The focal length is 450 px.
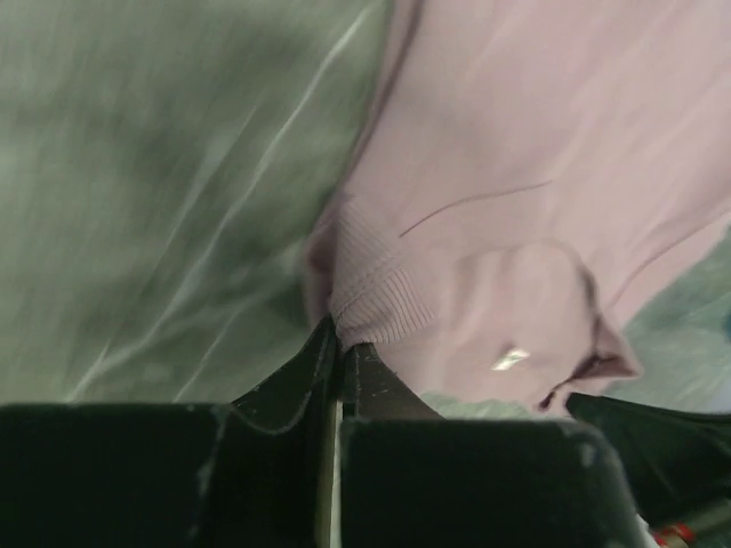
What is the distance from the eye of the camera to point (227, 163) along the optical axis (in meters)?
0.123

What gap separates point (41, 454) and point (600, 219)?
10.21 inches

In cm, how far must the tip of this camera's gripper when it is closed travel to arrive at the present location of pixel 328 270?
2.3

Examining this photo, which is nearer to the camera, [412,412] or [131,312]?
[412,412]

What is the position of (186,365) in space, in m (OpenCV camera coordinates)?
(-0.058, 0.029, 0.145)

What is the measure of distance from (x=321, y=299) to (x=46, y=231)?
8.4cm

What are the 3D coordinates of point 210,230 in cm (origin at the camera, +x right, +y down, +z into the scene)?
(-4.4, -1.4, 12.9)

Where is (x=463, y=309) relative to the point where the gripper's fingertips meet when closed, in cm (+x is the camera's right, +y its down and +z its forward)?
(5.2, -0.2, 6.1)

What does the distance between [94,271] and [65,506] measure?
0.102m

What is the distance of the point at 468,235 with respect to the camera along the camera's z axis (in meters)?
0.192

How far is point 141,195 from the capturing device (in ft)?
0.375

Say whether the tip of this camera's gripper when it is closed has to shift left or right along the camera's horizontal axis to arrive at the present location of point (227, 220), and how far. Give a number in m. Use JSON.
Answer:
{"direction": "left", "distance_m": 0.034}

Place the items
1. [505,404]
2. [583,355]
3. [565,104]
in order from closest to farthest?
[565,104] < [505,404] < [583,355]

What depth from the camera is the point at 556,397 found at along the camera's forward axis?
0.307 m

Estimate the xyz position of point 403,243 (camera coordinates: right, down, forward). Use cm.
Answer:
(1.5, -1.3, 17.1)

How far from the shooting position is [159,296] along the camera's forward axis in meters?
0.129

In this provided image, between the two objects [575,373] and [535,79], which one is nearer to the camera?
[535,79]

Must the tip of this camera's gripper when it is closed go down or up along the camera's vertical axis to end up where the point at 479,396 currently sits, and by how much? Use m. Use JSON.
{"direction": "down", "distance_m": 0.051}

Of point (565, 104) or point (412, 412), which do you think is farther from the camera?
point (565, 104)

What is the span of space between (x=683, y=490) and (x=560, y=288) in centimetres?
14.4

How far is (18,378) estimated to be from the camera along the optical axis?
11.9cm

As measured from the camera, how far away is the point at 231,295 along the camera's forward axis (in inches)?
5.58

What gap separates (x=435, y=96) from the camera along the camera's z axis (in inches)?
5.91

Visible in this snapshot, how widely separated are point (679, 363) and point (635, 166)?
0.319 metres

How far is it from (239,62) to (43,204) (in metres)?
0.058

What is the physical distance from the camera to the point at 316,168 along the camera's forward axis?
0.137 metres

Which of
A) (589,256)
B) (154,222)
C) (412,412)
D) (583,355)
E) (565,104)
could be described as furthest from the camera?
(583,355)
